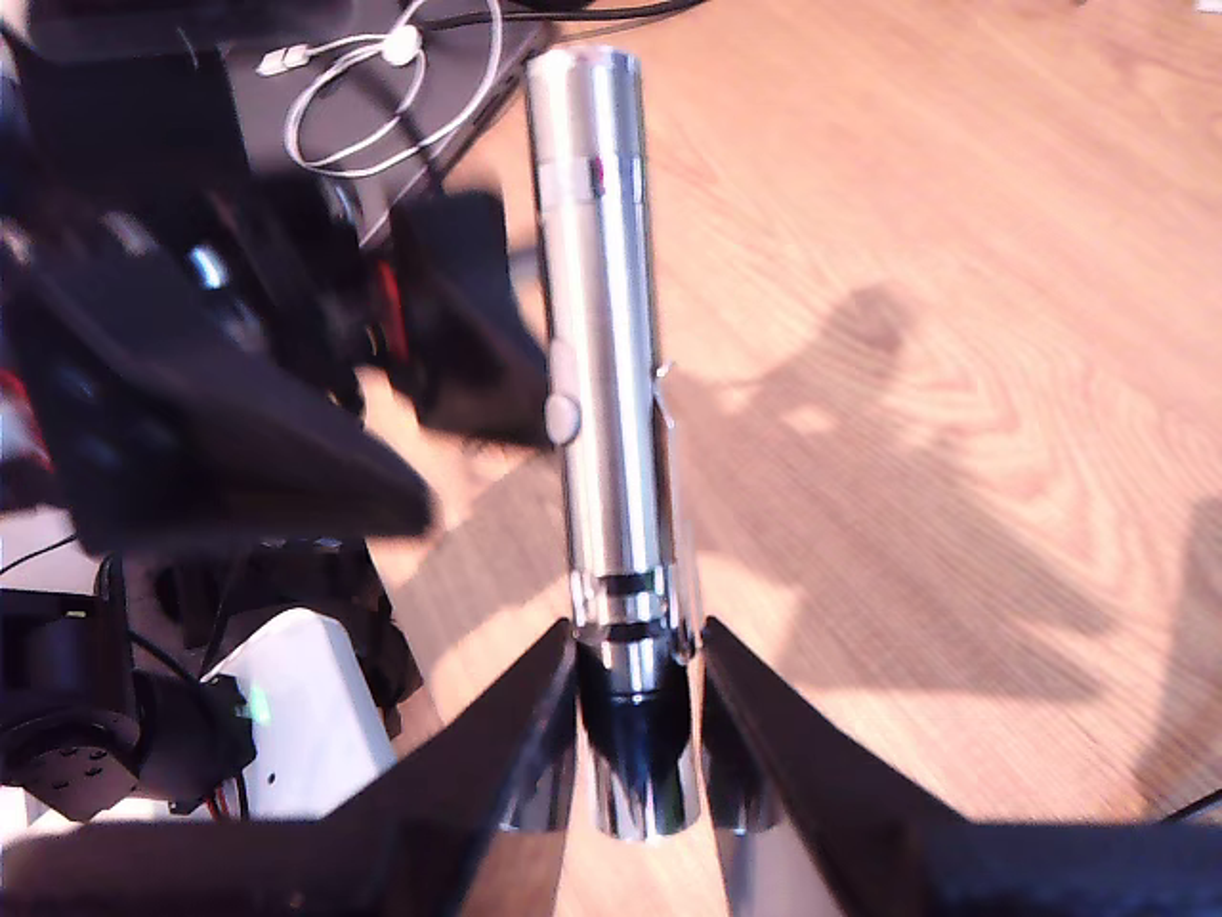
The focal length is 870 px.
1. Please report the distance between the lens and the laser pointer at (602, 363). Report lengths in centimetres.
11.5
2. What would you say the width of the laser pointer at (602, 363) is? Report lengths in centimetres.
1.5
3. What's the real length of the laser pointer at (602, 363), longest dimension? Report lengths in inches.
4.2
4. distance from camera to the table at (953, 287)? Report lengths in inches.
15.6
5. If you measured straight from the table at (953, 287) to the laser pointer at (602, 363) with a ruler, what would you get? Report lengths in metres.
0.326
